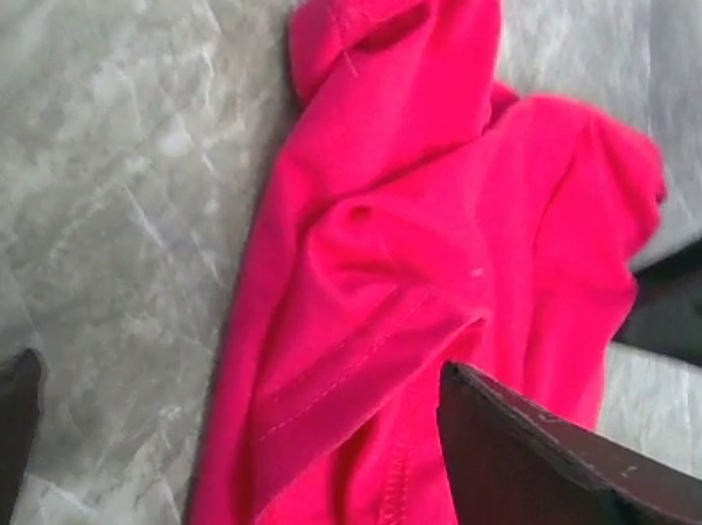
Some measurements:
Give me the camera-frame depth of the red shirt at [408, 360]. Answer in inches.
approx. 7.5 in

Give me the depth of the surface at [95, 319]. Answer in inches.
approx. 6.2 in

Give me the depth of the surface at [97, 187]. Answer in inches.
approx. 6.2 in

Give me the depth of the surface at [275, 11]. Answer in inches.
approx. 7.8 in

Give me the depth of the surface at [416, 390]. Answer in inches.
approx. 8.3 in

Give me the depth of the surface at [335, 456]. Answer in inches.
approx. 7.9 in

